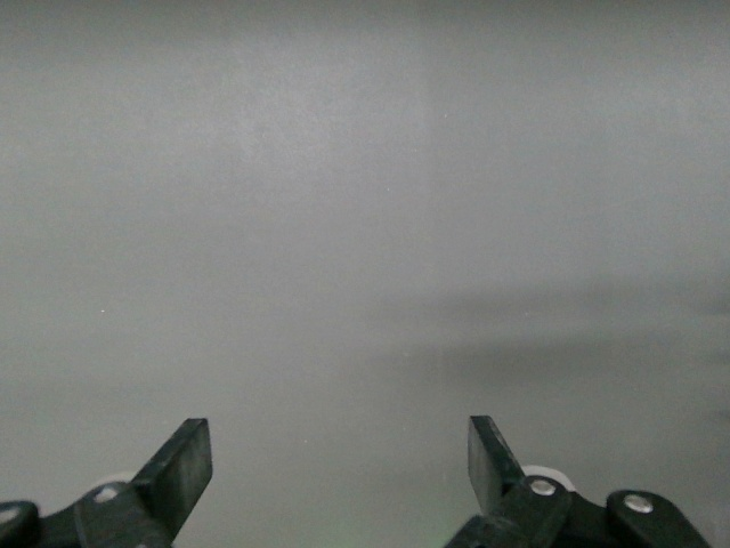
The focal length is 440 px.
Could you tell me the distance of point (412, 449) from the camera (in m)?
0.59

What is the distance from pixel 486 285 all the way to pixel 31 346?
60.8cm

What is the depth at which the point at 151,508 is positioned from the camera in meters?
0.11

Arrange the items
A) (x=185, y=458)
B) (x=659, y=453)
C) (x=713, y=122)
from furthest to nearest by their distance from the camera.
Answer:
1. (x=659, y=453)
2. (x=713, y=122)
3. (x=185, y=458)

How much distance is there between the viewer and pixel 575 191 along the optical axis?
51.6 cm

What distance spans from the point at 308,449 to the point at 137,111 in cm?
48.0

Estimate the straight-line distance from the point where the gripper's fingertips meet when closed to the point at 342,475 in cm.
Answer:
48.8

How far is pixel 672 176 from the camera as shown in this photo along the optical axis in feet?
1.66

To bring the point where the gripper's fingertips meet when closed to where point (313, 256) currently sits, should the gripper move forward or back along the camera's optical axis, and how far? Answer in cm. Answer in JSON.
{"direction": "forward", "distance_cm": 38.4}

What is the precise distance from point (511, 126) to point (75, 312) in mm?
598

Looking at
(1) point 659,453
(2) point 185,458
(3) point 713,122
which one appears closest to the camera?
(2) point 185,458

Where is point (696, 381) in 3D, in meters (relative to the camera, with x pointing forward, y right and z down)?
(0.553, 0.414, 0.130)

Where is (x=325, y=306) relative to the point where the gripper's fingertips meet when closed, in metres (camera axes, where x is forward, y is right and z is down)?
(0.395, -0.044, -0.027)

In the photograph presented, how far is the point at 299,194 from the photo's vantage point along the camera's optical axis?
0.53 m

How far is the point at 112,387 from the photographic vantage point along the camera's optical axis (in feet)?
1.96

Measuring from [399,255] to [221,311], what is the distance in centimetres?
23.9

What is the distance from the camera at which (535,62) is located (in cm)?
49.2

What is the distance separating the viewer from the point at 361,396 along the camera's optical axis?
581 mm

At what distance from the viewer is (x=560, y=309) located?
545mm

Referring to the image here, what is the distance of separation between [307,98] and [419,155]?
0.15m

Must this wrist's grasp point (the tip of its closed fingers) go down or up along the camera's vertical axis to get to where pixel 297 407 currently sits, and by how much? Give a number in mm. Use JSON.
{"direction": "down", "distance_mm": 108}

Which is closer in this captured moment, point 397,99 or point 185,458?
point 185,458

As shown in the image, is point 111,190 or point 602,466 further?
point 602,466

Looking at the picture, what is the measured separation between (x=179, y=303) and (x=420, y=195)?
1.099 feet

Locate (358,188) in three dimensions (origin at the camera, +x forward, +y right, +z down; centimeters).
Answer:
(52.9, -1.2, -10.7)

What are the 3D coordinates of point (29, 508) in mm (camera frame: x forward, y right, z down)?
(100, -77, 52)

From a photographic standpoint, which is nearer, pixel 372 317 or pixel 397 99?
pixel 397 99
